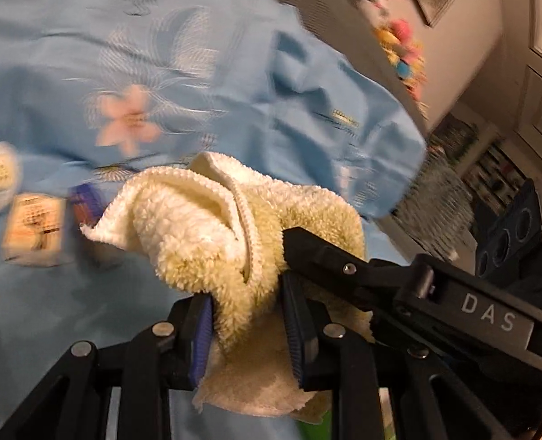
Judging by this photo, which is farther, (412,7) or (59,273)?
(412,7)

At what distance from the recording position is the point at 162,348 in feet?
0.225

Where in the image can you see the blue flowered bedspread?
(28, 48)

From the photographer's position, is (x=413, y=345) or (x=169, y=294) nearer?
(x=413, y=345)

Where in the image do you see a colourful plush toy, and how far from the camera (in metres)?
(394, 35), 0.922 metres

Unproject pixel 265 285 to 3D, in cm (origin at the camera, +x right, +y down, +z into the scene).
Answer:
(-0.2, 2.7, 11.1)

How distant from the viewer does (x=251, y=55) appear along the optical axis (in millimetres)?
354

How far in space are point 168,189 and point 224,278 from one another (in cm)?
4.6

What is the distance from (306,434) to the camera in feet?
0.714

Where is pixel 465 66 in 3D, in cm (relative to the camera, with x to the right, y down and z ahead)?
(152.3, -114.7, 148.7)

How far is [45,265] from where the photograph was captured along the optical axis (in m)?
0.192

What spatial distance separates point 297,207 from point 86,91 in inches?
11.25

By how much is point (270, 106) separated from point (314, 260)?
0.443m

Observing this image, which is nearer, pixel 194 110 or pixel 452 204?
pixel 194 110

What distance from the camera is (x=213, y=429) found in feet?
0.598

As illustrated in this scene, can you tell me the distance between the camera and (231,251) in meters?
0.108

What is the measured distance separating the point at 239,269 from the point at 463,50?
87.38 inches

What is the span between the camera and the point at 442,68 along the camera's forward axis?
1.349m

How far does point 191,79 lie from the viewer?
31.9 cm
